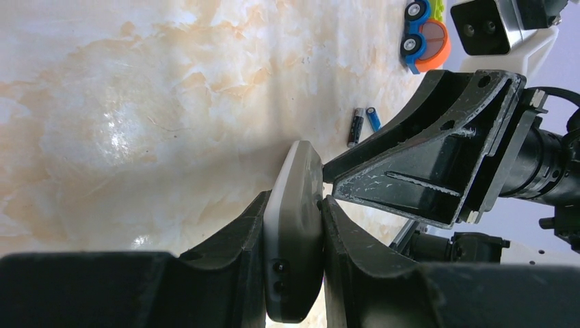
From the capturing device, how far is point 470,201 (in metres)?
0.194

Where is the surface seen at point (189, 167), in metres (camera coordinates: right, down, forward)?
(-0.054, 0.002, 0.151)

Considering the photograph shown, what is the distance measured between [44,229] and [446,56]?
0.451 meters

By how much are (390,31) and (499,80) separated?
0.237m

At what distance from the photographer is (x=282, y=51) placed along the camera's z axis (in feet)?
0.660

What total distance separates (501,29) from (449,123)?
0.072 meters

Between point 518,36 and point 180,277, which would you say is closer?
point 180,277

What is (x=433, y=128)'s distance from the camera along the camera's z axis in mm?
180

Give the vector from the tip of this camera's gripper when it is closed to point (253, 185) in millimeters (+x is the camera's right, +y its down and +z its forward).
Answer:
(-27, -5, 43)

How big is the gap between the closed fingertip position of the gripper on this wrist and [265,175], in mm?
57

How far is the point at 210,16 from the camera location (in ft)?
0.495

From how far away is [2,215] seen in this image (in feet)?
0.312

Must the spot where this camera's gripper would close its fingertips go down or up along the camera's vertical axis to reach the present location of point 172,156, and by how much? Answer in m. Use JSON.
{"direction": "up", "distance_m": 0.023}

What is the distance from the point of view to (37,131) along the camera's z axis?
0.100m

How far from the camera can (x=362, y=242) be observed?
0.282 ft

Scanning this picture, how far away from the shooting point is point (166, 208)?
0.468 ft

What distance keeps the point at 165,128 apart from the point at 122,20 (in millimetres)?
47

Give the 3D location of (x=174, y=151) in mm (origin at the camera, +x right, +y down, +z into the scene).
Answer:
(-58, -6, 143)

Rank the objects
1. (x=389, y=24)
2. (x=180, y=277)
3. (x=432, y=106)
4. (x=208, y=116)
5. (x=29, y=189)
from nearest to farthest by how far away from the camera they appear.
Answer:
(x=180, y=277) → (x=29, y=189) → (x=208, y=116) → (x=432, y=106) → (x=389, y=24)

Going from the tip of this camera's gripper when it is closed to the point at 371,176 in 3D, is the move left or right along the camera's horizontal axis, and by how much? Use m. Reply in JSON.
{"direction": "right", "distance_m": 0.048}

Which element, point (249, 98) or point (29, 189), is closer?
point (29, 189)

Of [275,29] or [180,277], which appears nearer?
[180,277]

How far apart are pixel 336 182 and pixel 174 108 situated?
0.332 ft

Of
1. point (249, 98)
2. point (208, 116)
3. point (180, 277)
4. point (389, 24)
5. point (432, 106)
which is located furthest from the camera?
point (389, 24)

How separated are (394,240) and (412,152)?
0.343 metres

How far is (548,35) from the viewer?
0.182m

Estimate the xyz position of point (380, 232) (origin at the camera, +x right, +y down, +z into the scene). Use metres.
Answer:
(0.122, 0.098, 0.420)
